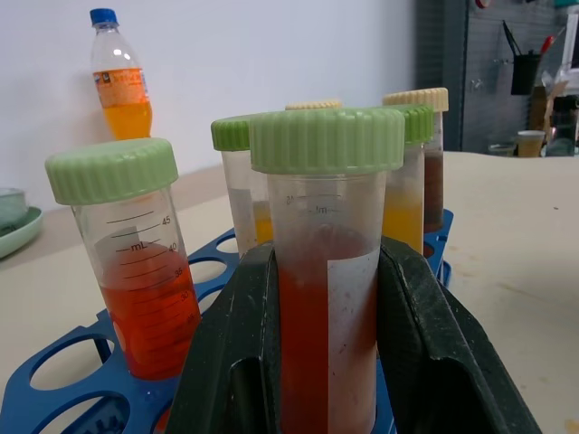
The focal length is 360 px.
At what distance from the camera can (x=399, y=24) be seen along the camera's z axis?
3.233ft

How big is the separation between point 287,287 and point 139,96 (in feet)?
1.539

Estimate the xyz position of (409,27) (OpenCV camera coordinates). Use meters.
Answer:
(0.347, -0.562, 1.023)

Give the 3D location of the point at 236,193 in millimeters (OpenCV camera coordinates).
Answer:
(-24, -11, 159)

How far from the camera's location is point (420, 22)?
1060 mm

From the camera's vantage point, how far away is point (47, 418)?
106 mm

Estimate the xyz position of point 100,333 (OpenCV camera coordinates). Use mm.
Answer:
(-77, 46, 142)

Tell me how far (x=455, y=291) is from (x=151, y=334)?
183 millimetres

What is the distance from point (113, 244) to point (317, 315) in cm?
6.3

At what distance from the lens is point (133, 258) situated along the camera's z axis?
0.104 m

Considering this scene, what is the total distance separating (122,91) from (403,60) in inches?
33.82

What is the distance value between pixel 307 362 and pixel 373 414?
2.6 centimetres

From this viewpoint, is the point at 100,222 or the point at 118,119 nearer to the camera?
the point at 100,222

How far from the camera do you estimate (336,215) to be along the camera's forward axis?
72mm

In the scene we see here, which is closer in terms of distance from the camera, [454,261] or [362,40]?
[454,261]

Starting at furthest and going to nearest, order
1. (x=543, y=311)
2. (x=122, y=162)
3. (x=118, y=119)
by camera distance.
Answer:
(x=118, y=119) → (x=543, y=311) → (x=122, y=162)

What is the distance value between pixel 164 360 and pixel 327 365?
6.3 cm

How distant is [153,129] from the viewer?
1.875 ft

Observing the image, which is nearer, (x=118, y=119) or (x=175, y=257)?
(x=175, y=257)

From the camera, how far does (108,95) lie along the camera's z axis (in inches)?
17.66

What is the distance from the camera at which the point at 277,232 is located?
8.0 centimetres

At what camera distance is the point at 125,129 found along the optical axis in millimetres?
469

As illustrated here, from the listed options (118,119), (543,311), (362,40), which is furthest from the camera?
(362,40)
